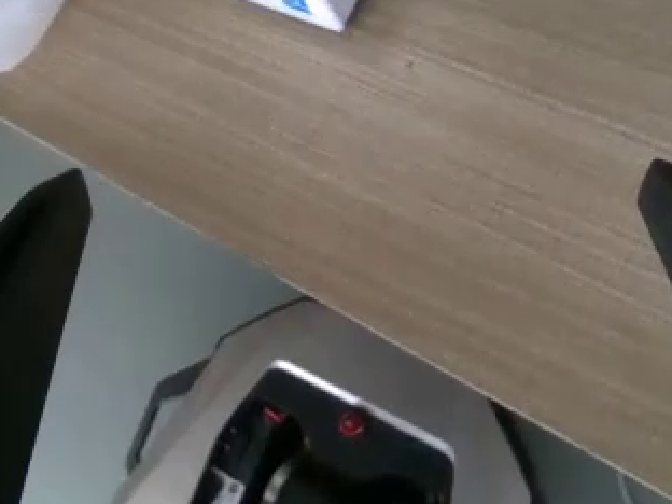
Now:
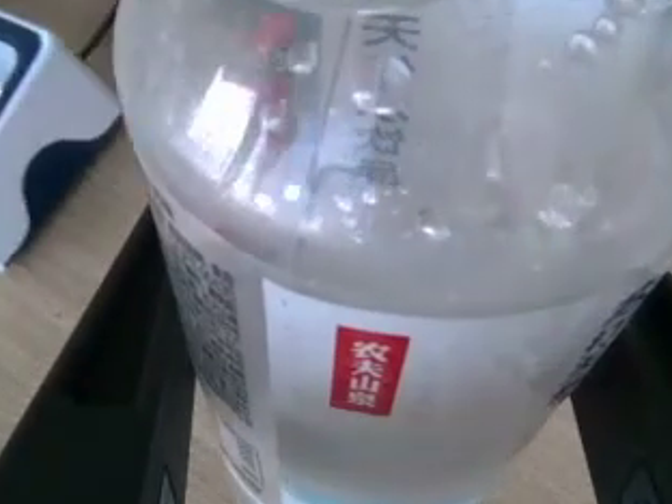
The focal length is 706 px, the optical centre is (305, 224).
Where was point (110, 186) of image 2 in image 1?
out of view
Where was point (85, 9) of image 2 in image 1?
out of view
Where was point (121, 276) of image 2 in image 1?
on the gripper
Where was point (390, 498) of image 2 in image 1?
out of view
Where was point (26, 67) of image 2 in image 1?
out of view
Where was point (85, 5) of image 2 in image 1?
out of view
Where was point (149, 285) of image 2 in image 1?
on the gripper
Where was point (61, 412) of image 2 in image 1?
on the gripper
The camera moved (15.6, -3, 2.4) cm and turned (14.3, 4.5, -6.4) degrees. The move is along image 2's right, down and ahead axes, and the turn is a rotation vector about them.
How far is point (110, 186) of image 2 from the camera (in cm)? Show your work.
Match in image 1: out of view, so can't triangulate
Depth by eye ≈ 39.0 cm
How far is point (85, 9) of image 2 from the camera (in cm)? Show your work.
Match in image 1: out of view, so can't triangulate
Depth by eye ≈ 46.9 cm
